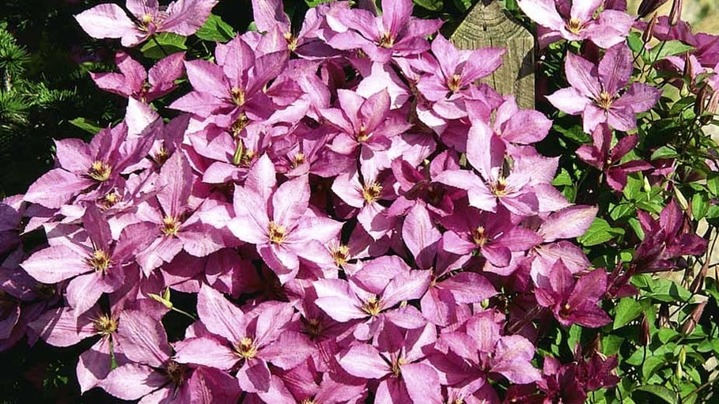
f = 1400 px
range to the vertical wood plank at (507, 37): 127.4 cm
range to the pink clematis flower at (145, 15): 131.3 cm
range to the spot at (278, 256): 114.3 cm
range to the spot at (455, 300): 118.5 cm
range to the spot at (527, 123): 120.7 cm
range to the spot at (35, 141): 148.8 cm
